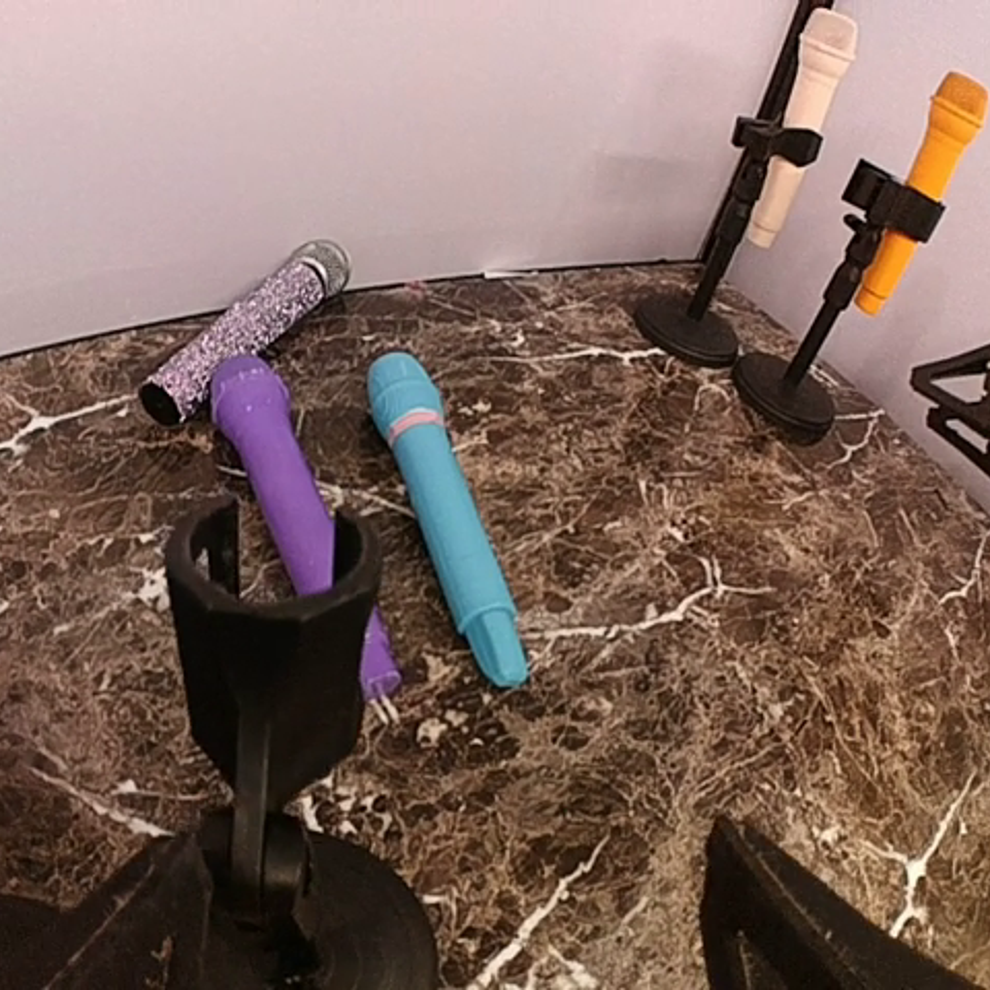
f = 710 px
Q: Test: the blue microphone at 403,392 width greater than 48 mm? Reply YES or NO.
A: NO.
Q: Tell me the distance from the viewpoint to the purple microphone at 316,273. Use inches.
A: About 21.0 in from the camera.
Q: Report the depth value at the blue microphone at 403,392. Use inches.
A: The depth is 17.2 in.
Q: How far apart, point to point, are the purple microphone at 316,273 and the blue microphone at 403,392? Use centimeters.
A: Somewhere around 16.5 cm.
